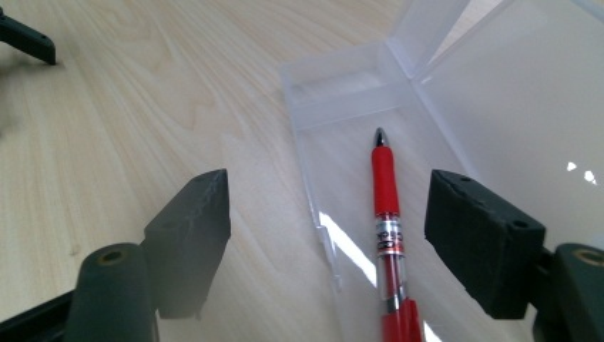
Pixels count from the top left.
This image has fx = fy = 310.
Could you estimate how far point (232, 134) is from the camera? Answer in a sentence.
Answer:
The z-distance from the camera to point (232, 134) is 198 mm.
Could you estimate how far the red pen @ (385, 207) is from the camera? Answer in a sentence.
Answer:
The z-distance from the camera to the red pen @ (385, 207) is 145 mm.
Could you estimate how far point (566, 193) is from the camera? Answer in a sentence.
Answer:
The z-distance from the camera to point (566, 193) is 150 mm.
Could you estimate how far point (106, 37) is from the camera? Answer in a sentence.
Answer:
The z-distance from the camera to point (106, 37) is 287 mm.
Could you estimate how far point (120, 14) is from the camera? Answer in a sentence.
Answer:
The z-distance from the camera to point (120, 14) is 309 mm.
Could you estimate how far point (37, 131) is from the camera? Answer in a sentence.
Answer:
The z-distance from the camera to point (37, 131) is 224 mm.
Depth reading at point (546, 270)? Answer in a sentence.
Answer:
The z-distance from the camera to point (546, 270) is 66 mm.
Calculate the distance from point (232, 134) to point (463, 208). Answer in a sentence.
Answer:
Point (232, 134) and point (463, 208) sit about 149 mm from each other.
